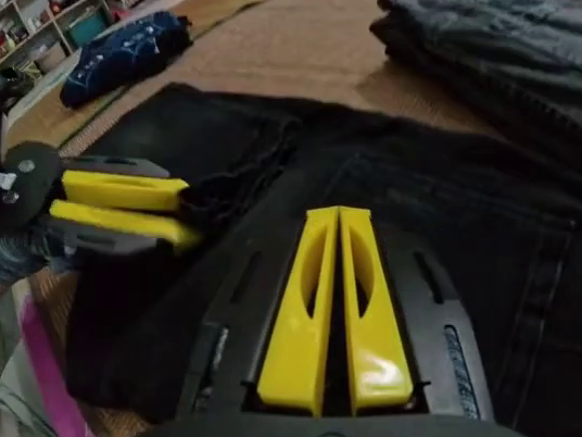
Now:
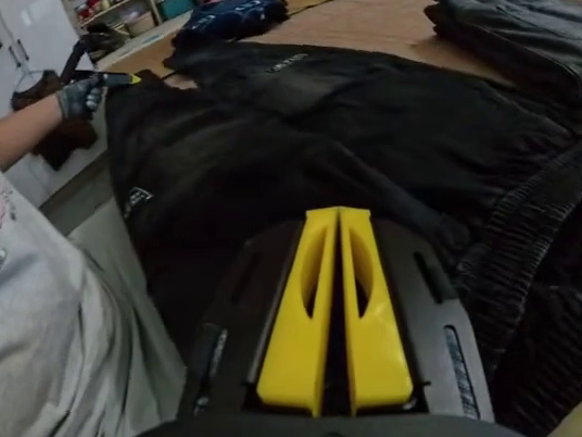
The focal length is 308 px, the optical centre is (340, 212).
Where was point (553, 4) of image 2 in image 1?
[554, 9]
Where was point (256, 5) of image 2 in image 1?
[149, 36]
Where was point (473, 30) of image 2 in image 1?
[456, 66]
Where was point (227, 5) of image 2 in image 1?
[116, 41]
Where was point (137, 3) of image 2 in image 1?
[44, 36]
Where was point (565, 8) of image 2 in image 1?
[570, 13]
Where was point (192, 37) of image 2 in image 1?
[76, 94]
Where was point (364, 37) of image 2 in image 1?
[287, 73]
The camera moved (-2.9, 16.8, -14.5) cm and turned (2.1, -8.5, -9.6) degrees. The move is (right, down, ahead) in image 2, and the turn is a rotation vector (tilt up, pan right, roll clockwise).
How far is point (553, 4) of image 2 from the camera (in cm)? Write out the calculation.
Match in image 1: (554, 9)
Lens distortion: too large to triangulate
Estimated depth ≈ 38.6 cm
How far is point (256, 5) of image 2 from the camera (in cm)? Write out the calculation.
Match in image 1: (149, 36)
Lens distortion: too large to triangulate
Estimated depth ≈ 75.3 cm
